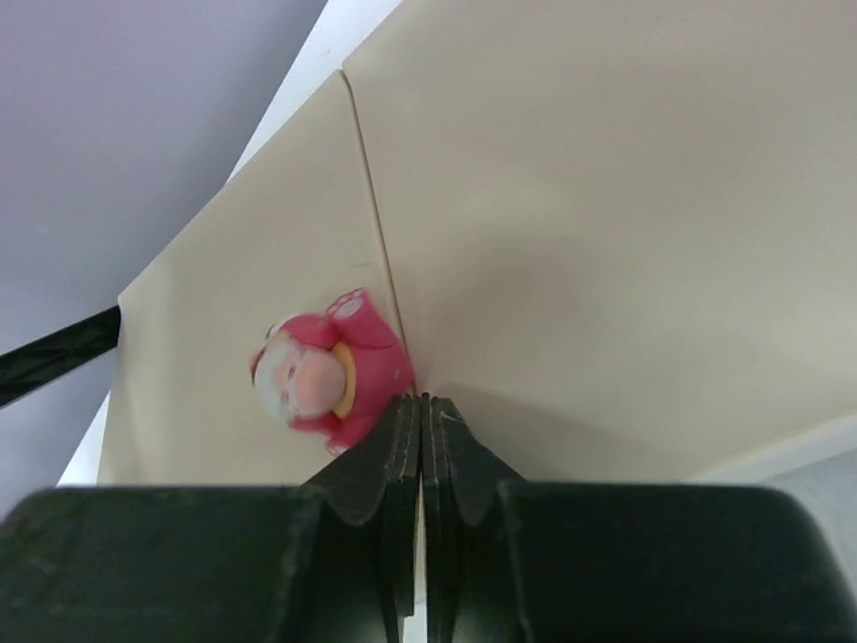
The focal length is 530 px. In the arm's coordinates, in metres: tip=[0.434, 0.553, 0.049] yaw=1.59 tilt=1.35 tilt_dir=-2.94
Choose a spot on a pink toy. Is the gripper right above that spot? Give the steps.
Pink toy: at (328, 371)
Spot straight below the gripper: (439, 395)
Error right in the image ≈ -0.015 m
Error up in the image ≈ 0.001 m
Image right, in the arm's axes = (cos(yaw), sin(yaw)) = (cos(1.59), sin(1.59)) = (-0.019, 1.000)
Image up, in the arm's axes = (-sin(yaw), cos(yaw)) = (-1.000, -0.019)
Move = error right × image right + error up × image up = -0.015 × (-0.019, 1.000) + 0.001 × (-1.000, -0.019) = (-0.001, -0.015) m
New position = tip + move = (0.434, 0.553) + (-0.001, -0.015) = (0.433, 0.538) m
Distance to move = √((-0.001)² + (-0.015)²) = 0.015 m
Lined up (within 0.02 m)? 0.015 < 0.02, so yes
